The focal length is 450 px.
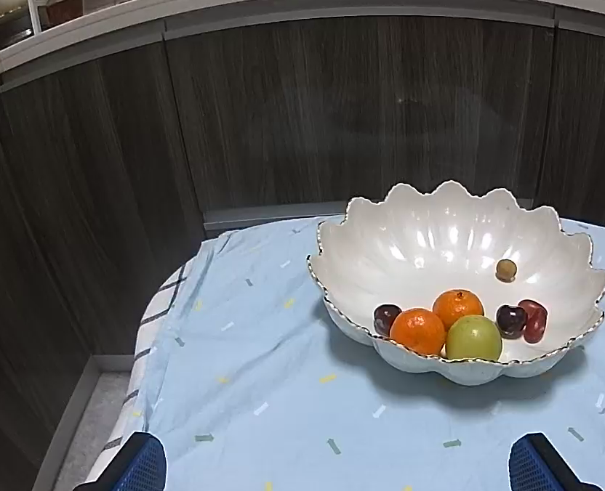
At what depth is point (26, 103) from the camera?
2.192 ft

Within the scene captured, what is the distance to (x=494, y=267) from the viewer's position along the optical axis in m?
0.47

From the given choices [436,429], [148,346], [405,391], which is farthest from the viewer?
[148,346]

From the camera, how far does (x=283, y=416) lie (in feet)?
1.11

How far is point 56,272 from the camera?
87.1 cm

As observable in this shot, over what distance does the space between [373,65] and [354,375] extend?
0.46 meters

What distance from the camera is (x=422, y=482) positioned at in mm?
273

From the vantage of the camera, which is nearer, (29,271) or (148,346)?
(148,346)

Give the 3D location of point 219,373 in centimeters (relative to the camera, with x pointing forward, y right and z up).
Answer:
(37.7, -7.4, -11.1)

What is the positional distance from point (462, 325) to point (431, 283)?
5.03 inches

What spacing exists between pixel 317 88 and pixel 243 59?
12.1cm

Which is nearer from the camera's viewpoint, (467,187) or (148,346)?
(148,346)

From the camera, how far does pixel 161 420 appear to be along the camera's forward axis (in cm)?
33.6

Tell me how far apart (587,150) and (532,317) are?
46.0cm

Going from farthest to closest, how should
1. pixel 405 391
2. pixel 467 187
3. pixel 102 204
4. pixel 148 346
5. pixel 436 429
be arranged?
1. pixel 102 204
2. pixel 467 187
3. pixel 148 346
4. pixel 405 391
5. pixel 436 429

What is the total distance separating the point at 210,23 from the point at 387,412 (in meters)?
0.58

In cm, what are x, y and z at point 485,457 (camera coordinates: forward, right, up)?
(28.2, 13.4, -15.4)

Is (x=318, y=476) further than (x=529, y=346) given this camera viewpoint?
No

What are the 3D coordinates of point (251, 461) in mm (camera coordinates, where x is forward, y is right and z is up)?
(304, -41, -159)

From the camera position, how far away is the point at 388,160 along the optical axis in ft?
2.31

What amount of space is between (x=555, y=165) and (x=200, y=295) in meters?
0.61

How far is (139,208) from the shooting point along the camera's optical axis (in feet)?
2.56

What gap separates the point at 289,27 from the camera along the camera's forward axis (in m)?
0.60
